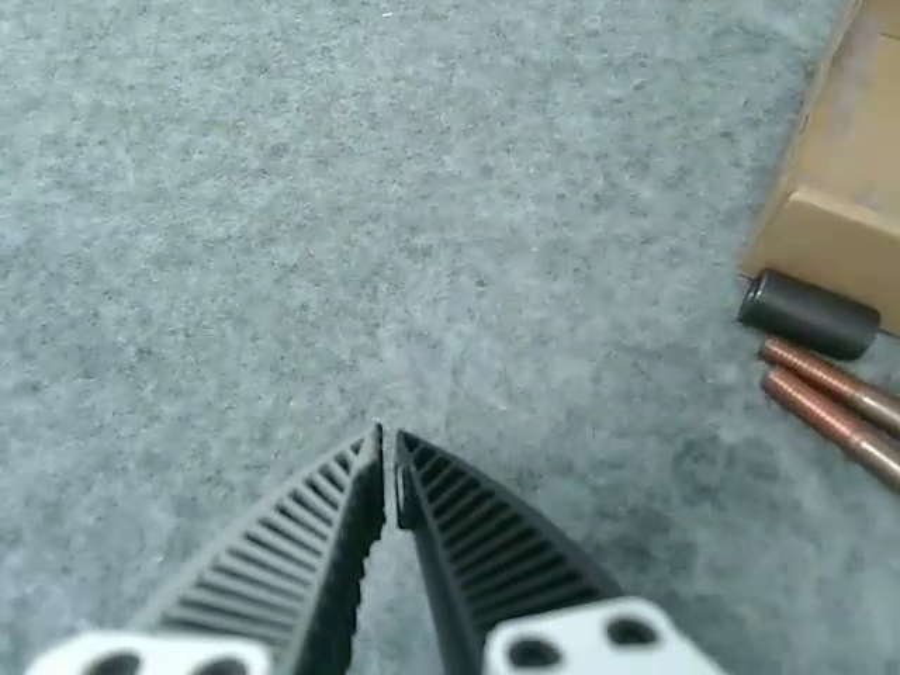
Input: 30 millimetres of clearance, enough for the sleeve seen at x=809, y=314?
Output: Yes.
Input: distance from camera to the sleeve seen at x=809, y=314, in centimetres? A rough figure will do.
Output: 18 centimetres.
